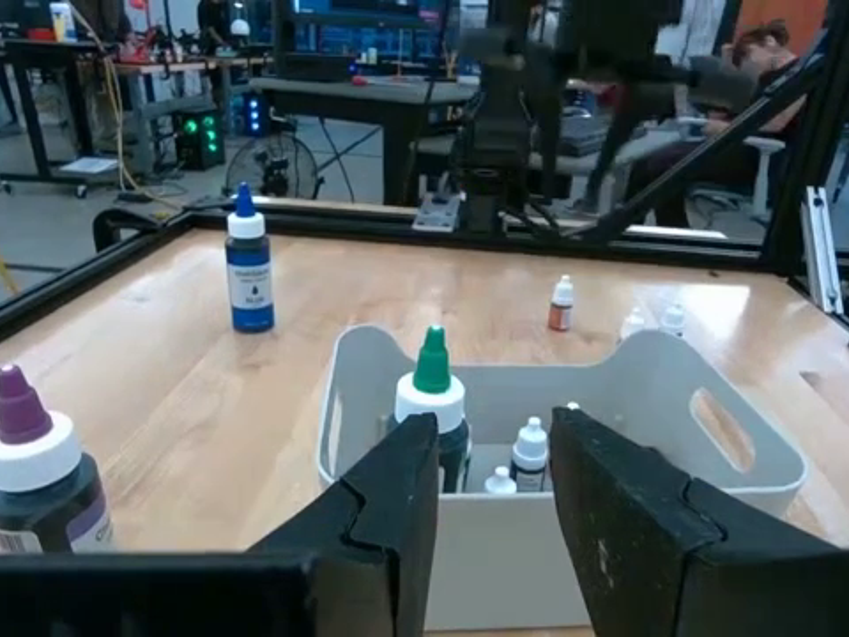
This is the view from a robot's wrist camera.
Robot: what's my move to the purple-topped bottle @ x=32, y=464 in my own frame, on all axes?
A. left: 0.139 m / down: 0.049 m / forward: 0.058 m
B. left: 0.139 m / up: 0.049 m / forward: 0.058 m
C. right: 0.139 m / down: 0.049 m / forward: 0.058 m
D. right: 0.139 m / up: 0.049 m / forward: 0.058 m
A

